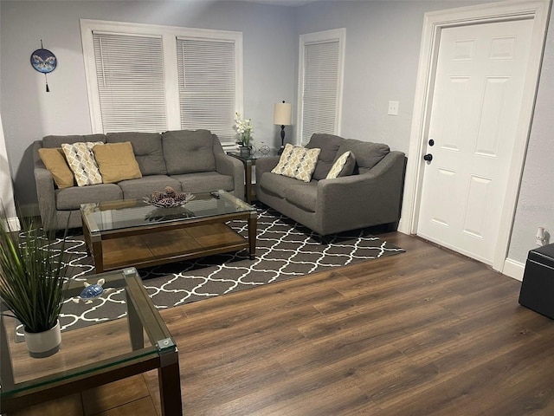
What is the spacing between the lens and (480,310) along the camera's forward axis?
114 inches

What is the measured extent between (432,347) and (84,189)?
10.8ft

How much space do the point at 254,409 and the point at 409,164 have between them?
9.62 feet

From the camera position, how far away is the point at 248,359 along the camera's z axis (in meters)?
2.36

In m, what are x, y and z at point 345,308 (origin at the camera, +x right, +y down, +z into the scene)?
(0.47, 0.68, 2.91)

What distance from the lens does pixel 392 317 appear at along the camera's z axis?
9.16 ft

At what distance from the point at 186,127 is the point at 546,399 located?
453 cm

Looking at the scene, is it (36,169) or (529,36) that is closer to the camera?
(529,36)

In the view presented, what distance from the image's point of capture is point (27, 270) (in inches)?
58.1

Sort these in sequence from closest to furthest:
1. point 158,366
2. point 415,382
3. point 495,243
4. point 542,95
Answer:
point 158,366, point 415,382, point 542,95, point 495,243

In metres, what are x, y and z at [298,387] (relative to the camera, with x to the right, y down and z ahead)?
(0.11, 0.90, 2.14)

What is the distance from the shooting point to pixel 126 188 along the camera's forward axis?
4230 millimetres

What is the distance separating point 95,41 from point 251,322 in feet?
12.0

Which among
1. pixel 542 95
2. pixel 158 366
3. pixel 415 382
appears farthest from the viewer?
pixel 542 95

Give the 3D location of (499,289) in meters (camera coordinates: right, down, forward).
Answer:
(1.65, 0.61, 3.18)

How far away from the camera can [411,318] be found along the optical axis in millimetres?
2787

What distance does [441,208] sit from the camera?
4.06m

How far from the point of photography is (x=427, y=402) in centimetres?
205

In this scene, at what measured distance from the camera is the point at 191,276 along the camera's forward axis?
3.33 meters

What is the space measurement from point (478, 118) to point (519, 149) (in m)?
0.54

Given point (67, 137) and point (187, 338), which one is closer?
point (187, 338)

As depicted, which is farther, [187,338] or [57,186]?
[57,186]

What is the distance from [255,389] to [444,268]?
2.11m
